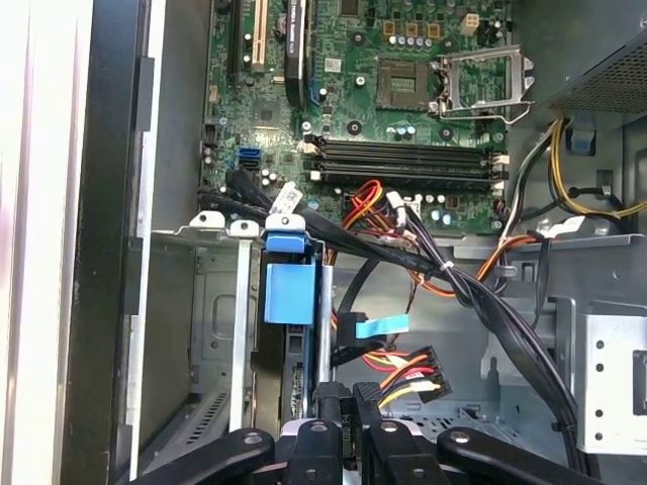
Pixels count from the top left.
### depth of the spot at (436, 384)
191 millimeters

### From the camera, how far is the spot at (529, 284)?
276 millimeters

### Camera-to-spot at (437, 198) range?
320 millimeters

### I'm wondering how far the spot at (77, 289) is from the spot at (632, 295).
251 millimeters

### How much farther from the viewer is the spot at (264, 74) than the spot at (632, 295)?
129 millimeters

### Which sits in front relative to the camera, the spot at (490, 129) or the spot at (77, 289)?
the spot at (77, 289)

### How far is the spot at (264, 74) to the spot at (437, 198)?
171 millimeters

